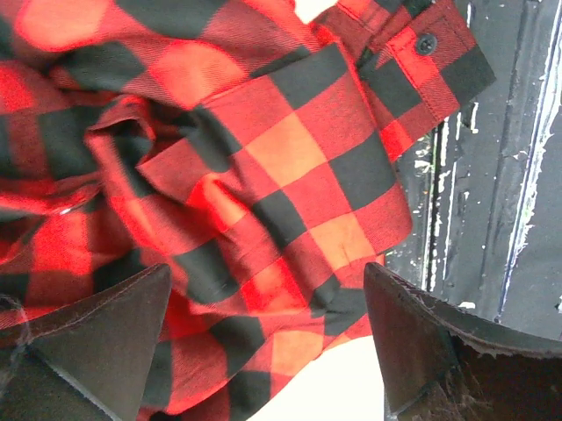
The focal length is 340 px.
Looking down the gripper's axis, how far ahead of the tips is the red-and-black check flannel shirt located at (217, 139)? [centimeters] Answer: Estimated 8.8cm.
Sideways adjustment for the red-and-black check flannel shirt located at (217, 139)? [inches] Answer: 1.2in to the left, approximately.
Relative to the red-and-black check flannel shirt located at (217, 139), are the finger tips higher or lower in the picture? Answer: The finger tips are lower in the picture.
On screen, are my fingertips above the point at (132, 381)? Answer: Yes.
